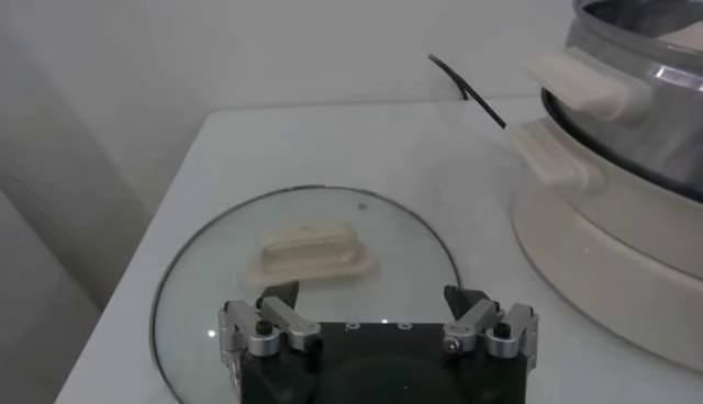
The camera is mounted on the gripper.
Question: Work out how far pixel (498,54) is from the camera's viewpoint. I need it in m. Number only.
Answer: 0.591

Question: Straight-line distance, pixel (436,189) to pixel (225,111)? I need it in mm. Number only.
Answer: 383

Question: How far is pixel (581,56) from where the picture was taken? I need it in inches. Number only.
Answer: 9.8

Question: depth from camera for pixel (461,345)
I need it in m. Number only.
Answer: 0.145

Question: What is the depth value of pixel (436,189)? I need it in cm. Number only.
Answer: 44.6

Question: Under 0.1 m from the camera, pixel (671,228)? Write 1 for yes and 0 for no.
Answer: 0

